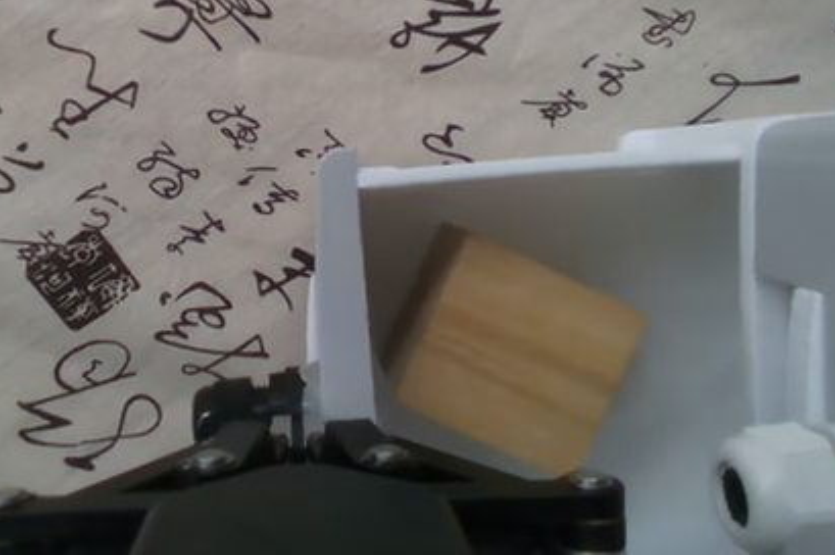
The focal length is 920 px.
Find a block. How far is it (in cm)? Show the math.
Location: (509, 349)
Opposite edges: (469, 434), (547, 268)
Size in the image = √((547 - 469)² + (434 - 268)²) = 183 px
True size ≈ 5.7 cm
Distance = focal length × true size / size in the image = 920 × 5.7 / 183 = 28.7 cm
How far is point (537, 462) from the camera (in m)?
0.28
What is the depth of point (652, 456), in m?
0.33
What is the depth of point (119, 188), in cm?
34.0
